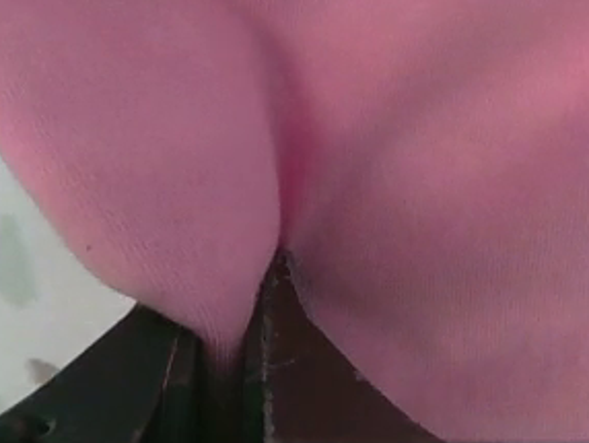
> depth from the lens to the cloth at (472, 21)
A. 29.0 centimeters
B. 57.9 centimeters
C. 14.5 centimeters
C. 14.5 centimeters
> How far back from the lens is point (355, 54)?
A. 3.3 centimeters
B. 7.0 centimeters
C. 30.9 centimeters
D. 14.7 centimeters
D. 14.7 centimeters
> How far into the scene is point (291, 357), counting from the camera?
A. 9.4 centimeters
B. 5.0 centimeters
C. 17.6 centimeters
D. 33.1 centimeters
A. 9.4 centimeters
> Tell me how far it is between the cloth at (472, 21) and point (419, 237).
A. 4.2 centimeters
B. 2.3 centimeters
A. 4.2 centimeters
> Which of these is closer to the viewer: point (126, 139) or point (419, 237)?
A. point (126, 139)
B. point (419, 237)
A. point (126, 139)
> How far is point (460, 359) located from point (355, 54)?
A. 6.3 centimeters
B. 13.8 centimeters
A. 6.3 centimeters
